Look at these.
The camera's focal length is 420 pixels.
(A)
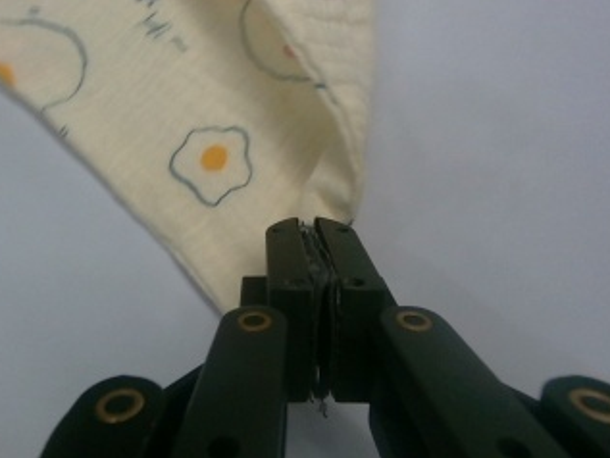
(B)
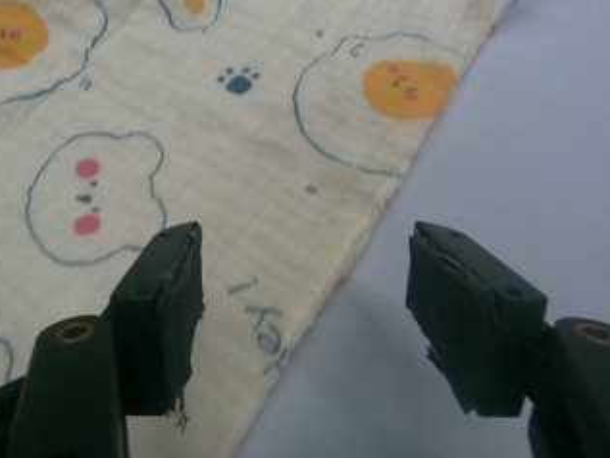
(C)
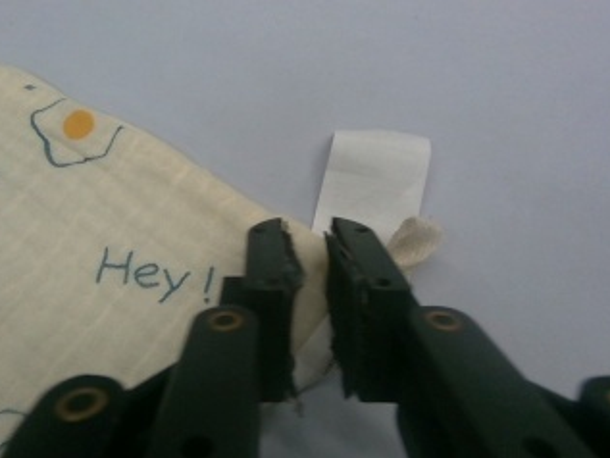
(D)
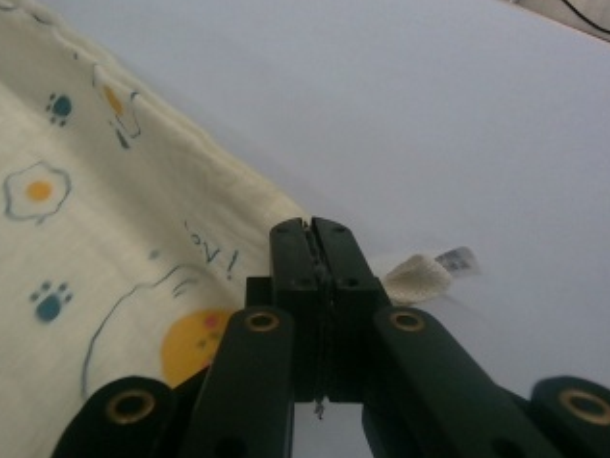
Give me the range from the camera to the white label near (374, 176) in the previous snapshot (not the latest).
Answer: The white label near (374, 176) in the previous snapshot (not the latest) sits 5.1 in from the camera.
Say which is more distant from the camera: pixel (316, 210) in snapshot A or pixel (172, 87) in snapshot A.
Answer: Looking at pixel (316, 210) in snapshot A and pixel (172, 87) in snapshot A, the one further back is pixel (172, 87) in snapshot A.
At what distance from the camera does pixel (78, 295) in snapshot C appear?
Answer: The range from the camera to pixel (78, 295) in snapshot C is 4.2 in.
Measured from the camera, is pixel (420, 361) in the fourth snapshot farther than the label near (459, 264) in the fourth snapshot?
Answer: Nope
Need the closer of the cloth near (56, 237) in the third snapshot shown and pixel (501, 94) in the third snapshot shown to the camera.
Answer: Between the cloth near (56, 237) in the third snapshot shown and pixel (501, 94) in the third snapshot shown, the one more in the foreground is the cloth near (56, 237) in the third snapshot shown.
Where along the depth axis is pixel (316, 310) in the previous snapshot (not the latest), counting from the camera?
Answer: Pixel (316, 310) in the previous snapshot (not the latest) appears at a camera distance of 3.5 in.
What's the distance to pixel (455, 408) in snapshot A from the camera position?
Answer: Pixel (455, 408) in snapshot A is at a depth of 2.1 in.
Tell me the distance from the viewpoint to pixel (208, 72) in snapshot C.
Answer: Along the camera's viewing axis, pixel (208, 72) in snapshot C is 5.7 in out.
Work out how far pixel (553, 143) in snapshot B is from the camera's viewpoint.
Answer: From the lens, pixel (553, 143) in snapshot B is about 6.2 in away.
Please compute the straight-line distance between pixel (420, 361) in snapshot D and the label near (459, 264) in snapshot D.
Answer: The direct distance between pixel (420, 361) in snapshot D and the label near (459, 264) in snapshot D works out to 4.8 in.
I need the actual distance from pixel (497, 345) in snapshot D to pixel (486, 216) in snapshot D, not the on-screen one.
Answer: A straight line from pixel (497, 345) in snapshot D to pixel (486, 216) in snapshot D would be 2.3 in long.
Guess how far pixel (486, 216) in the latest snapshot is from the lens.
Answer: The range from the camera to pixel (486, 216) in the latest snapshot is 7.5 in.
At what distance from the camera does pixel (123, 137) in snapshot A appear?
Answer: The distance between the lens and pixel (123, 137) in snapshot A is 5.6 in.
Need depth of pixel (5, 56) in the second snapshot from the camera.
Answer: The camera's distance to pixel (5, 56) in the second snapshot comes out to 6.7 in.
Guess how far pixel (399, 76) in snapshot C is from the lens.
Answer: The z-distance from the camera to pixel (399, 76) in snapshot C is 5.9 in.
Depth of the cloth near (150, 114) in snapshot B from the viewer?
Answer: The image puts the cloth near (150, 114) in snapshot B at a depth of 6.1 in.
